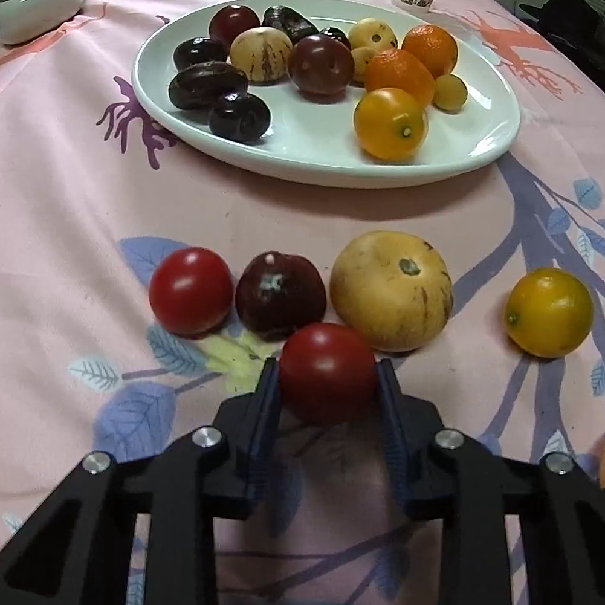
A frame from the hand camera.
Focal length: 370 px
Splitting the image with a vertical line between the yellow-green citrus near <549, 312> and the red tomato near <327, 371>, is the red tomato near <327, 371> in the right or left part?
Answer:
Left
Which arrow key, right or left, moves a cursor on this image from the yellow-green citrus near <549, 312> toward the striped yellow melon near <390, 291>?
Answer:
Left
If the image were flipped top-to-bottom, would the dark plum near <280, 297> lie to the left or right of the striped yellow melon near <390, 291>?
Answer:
Left
